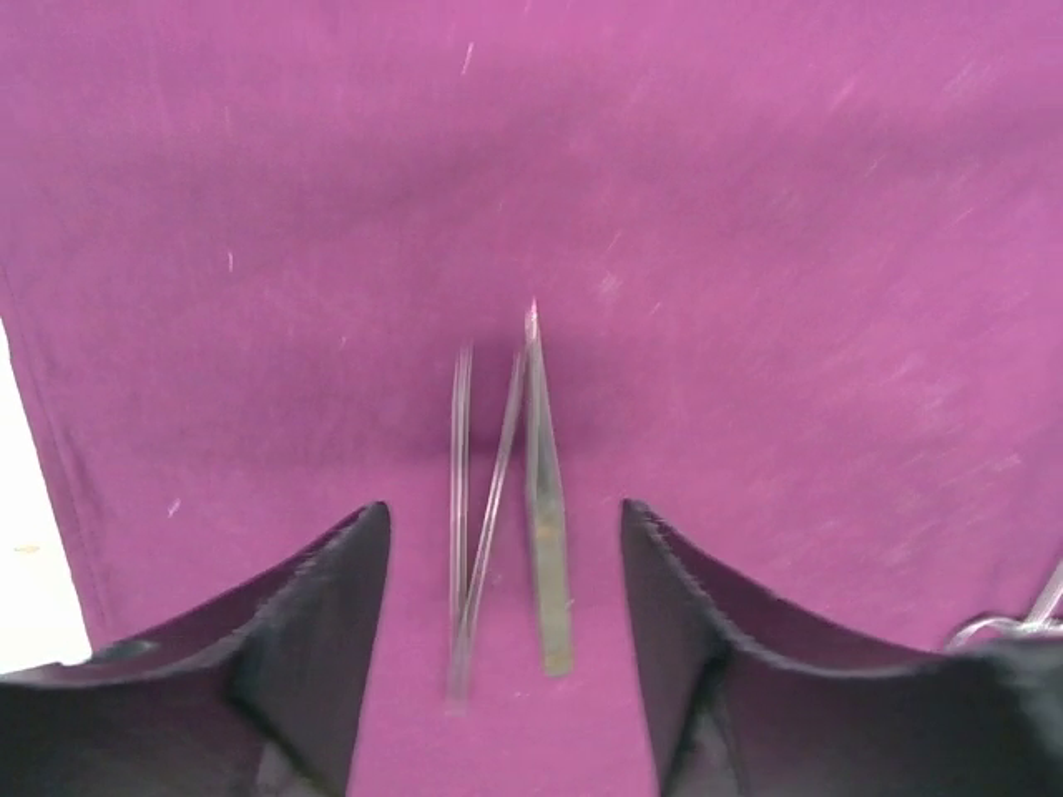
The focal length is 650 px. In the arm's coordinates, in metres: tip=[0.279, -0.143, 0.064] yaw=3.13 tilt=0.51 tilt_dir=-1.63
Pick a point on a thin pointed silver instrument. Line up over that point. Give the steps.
Thin pointed silver instrument: pixel (543, 474)
Spot straight below the gripper: (508, 431)
Error right in the picture ≈ 0.011 m
Error up in the picture ≈ -0.014 m
Picture right, in the arm's axes = (cos(yaw), sin(yaw)) = (cos(3.13), sin(3.13)) = (-1.000, 0.012)
Picture up, in the arm's axes = (-sin(yaw), cos(yaw)) = (-0.012, -1.000)
Move = error right · picture right + error up · picture up = 0.011 · (-1.000, 0.012) + (-0.014) · (-0.012, -1.000) = (-0.011, 0.014) m
Target = tip + move = (0.279, -0.143) + (-0.011, 0.014) = (0.268, -0.129) m
Distance to move = √((-0.011)² + 0.014²) = 0.018 m
Already lined up (within 0.02 m)? 0.018 < 0.02, so yes
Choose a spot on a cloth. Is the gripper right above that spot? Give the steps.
Cloth: pixel (776, 216)
Spot straight below the gripper: (508, 431)
Error right in the picture ≈ 0.074 m
Error up in the picture ≈ 0.064 m
Picture right, in the arm's axes = (cos(yaw), sin(yaw)) = (cos(3.13), sin(3.13)) = (-1.000, 0.012)
Picture up, in the arm's axes = (-sin(yaw), cos(yaw)) = (-0.012, -1.000)
Move = error right · picture right + error up · picture up = 0.074 · (-1.000, 0.012) + 0.064 · (-0.012, -1.000) = (-0.075, -0.063) m
Target = tip + move = (0.279, -0.143) + (-0.075, -0.063) = (0.204, -0.206) m
Distance to move = √((-0.075)² + (-0.063)²) = 0.098 m
Lined up (within 0.02 m)? 0.098 ≥ 0.02, so no
